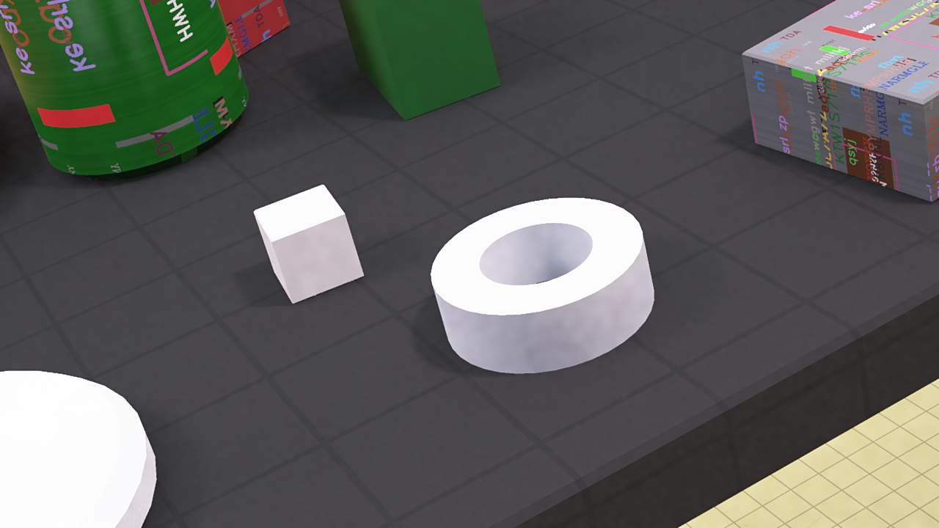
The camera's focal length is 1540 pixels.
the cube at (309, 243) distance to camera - 46.0 centimetres
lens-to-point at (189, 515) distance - 38.9 centimetres
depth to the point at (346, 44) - 64.1 centimetres
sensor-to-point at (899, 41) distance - 45.1 centimetres
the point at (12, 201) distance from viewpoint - 58.2 centimetres
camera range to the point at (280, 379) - 43.3 centimetres
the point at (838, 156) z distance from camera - 45.6 centimetres
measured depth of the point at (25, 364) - 47.4 centimetres
